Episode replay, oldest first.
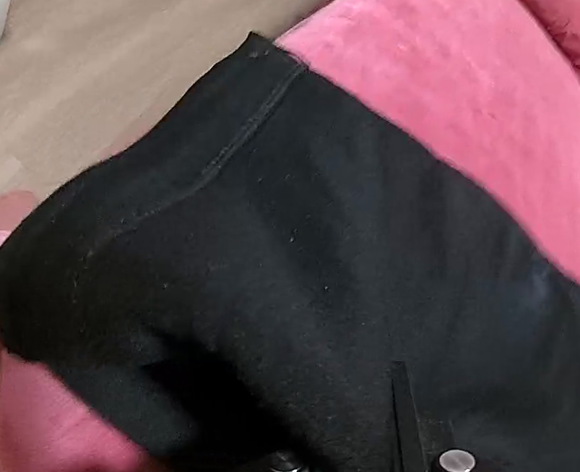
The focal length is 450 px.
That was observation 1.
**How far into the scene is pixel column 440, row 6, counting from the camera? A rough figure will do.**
Relative to the camera, pixel column 440, row 6 sits at a depth of 460 mm.

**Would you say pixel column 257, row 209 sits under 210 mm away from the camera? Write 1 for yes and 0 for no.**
1

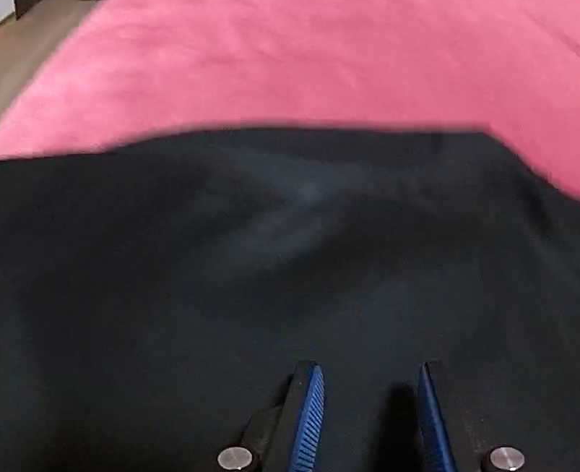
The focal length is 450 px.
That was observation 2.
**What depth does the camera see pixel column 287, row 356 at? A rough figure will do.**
The distance between the lens and pixel column 287, row 356 is 131 mm.

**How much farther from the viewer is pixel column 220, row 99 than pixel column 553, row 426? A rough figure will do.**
With pixel column 553, row 426 set to zero depth, pixel column 220, row 99 sits at 120 mm.

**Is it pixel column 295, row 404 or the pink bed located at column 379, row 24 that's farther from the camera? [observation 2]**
In terms of distance to the camera, between pixel column 295, row 404 and the pink bed located at column 379, row 24 the larger belongs to the pink bed located at column 379, row 24.

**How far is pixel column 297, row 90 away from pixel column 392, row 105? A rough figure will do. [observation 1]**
From pixel column 297, row 90 to pixel column 392, row 105 it is 116 mm.

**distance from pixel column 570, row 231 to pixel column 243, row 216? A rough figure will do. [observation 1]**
The segment joining pixel column 570, row 231 and pixel column 243, row 216 has a length of 407 mm.

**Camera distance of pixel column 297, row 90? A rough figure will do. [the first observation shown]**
The camera sees pixel column 297, row 90 at a depth of 203 mm.

